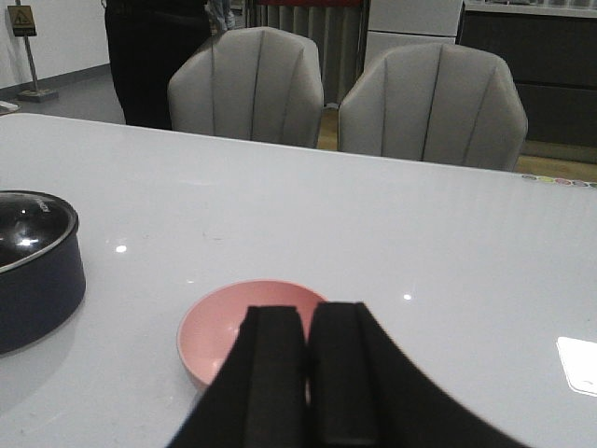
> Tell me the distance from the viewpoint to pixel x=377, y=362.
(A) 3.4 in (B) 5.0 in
A
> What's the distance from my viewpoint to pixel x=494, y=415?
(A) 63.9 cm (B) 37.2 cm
B
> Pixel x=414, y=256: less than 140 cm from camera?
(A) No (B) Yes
B
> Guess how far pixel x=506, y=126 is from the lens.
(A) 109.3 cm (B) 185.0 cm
A
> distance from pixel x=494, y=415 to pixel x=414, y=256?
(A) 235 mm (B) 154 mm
A
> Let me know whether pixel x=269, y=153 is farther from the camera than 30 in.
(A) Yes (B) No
A
